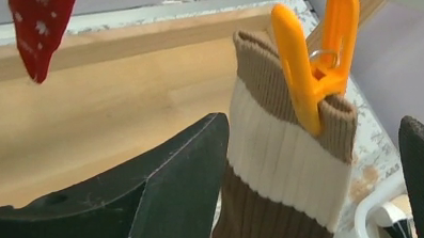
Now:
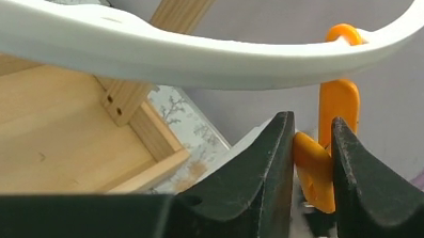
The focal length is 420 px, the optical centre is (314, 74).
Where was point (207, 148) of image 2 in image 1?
[381, 156]
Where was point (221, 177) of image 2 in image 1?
on the gripper
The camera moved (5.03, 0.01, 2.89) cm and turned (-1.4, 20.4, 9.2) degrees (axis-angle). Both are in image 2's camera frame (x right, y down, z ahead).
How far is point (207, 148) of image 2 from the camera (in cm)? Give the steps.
In image 1: (381, 156)
Lens distortion: small
With the camera's turn undone = (381, 156) rotated by (1.4, -20.4, -9.2) degrees = (242, 146)
Disparity in x = 242 − 207 = 35 px
Pixels from centre = 242 − 314 = -72 px
Depth = (focal length × move right − pixels from centre × move ahead) / disparity = (420 × 5.03 − (-72) × 2.89) / 35 = (2112.6 − (-208.08)) / 35 = 2320.68 / 35 = 66.3 cm
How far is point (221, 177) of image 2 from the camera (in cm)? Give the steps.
In image 1: it moves with the camera, so can't triangulate
Depth ≈ 8.9 cm
